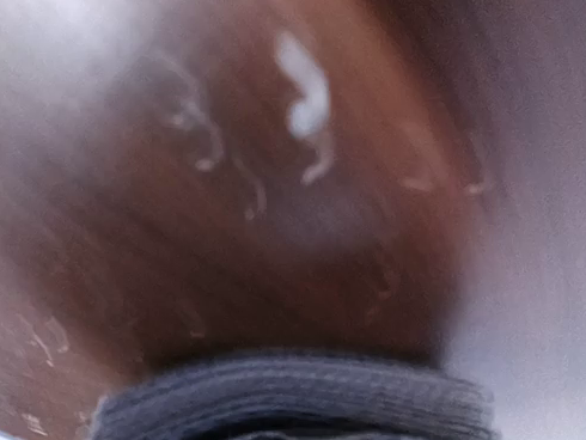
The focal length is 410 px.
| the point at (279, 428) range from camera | 5.9 centimeters |
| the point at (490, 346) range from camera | 6.6 centimeters |
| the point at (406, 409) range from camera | 6.3 centimeters |
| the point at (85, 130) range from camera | 3.3 centimeters |
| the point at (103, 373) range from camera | 6.4 centimeters |
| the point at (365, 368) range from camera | 6.3 centimeters |
